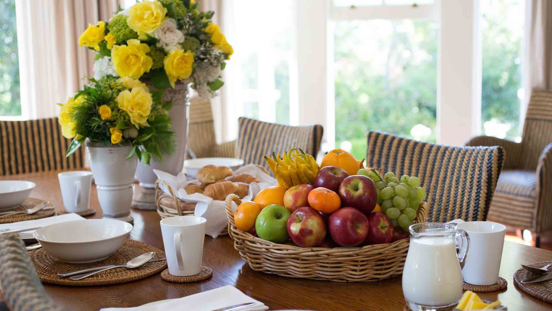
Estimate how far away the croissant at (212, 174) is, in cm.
271.5
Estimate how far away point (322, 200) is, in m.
2.17
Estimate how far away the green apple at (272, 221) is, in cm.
219.5
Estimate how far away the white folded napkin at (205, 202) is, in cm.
251.2
